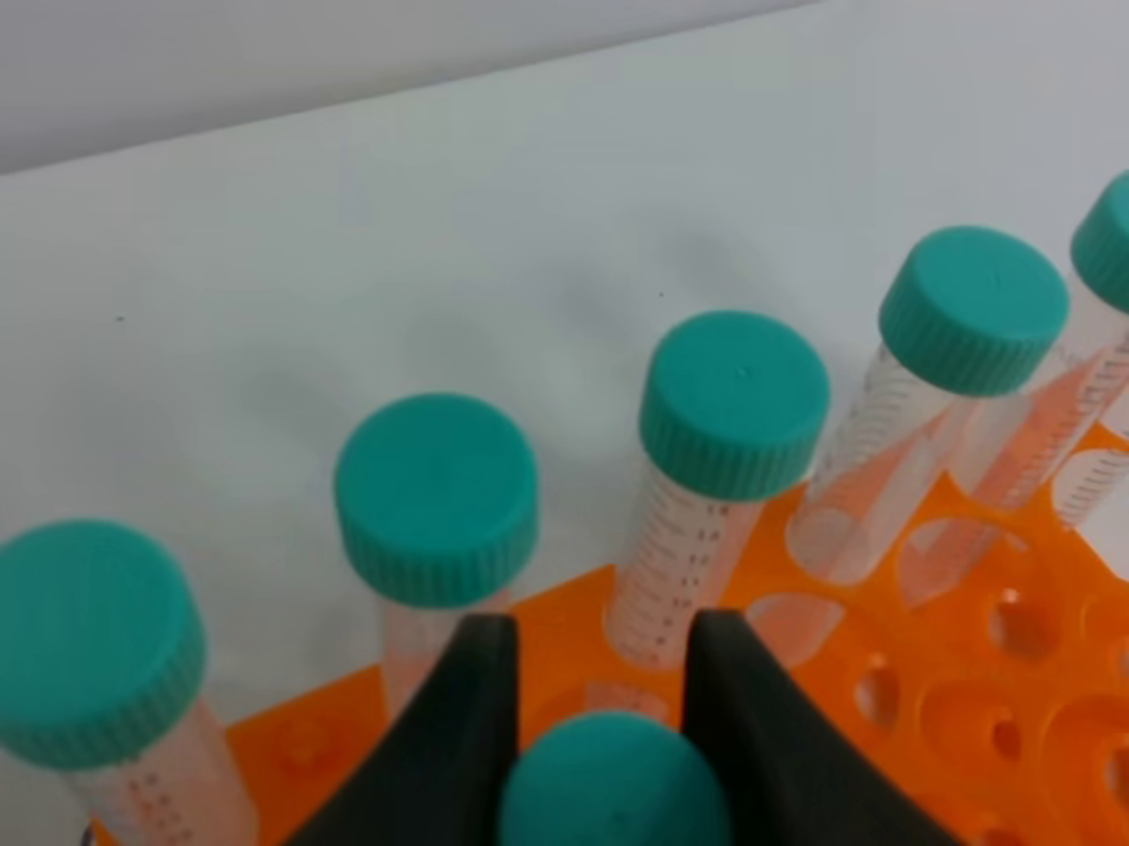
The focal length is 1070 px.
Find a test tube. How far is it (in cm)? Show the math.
Position in the image: (611, 783)
Endpoints: (508, 779), (715, 779)
Size in the image = 715 - 508 = 207 px
Real size: about 1.9 cm
Distance from the camera = focal length * real size / size in the image = 1070 * 1.9 / 207 = 9.8 cm
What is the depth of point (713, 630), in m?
0.113
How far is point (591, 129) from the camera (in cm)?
33.4
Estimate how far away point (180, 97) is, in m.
0.310
